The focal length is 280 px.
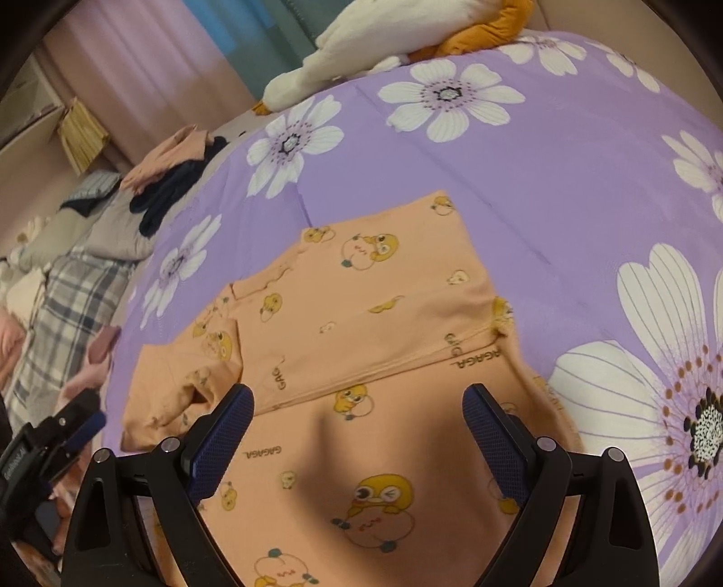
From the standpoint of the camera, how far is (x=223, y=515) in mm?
144

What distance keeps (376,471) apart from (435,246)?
0.498ft

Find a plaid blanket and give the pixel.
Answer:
(77, 303)

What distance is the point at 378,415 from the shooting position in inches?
5.83

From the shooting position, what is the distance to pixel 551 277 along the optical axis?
14.8 centimetres

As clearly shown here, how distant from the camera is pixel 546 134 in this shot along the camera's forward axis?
22.0 cm

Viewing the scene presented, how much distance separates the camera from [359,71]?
1.615 ft

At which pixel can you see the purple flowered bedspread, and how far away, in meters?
(565, 181), 0.180 meters

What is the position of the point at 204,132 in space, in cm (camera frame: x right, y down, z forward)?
(-43.2, -49.2, 56.5)

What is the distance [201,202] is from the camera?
0.544 metres

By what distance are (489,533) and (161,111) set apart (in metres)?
1.713

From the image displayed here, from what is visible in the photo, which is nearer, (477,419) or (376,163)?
(477,419)

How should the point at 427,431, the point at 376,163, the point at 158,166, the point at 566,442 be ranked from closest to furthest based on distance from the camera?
the point at 566,442 → the point at 427,431 → the point at 376,163 → the point at 158,166

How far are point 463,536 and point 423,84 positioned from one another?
0.552 meters

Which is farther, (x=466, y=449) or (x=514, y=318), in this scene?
(x=514, y=318)

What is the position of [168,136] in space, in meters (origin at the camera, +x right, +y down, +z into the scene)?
(-0.995, -0.901, 0.973)

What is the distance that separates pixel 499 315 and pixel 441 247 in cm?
7.1

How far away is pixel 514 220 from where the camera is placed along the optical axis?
0.184 meters

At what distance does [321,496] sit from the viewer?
0.430 ft
